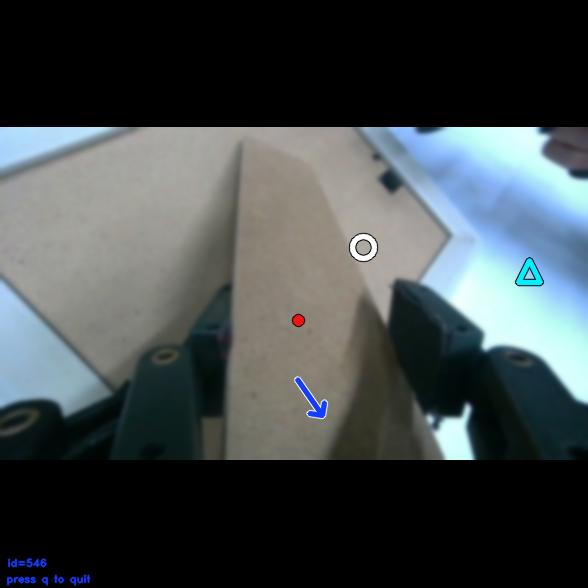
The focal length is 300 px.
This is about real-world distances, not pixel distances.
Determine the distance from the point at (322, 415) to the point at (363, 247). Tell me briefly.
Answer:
My estimate is 16.1 cm.
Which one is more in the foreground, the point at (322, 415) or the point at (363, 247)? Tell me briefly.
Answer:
I'd say the point at (322, 415).
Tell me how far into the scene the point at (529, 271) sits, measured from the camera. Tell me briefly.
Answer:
Depth: 25.0 cm.
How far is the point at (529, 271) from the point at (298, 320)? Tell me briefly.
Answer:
Somewhere around 25.9 cm.
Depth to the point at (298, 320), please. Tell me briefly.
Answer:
It's 8.3 cm away.
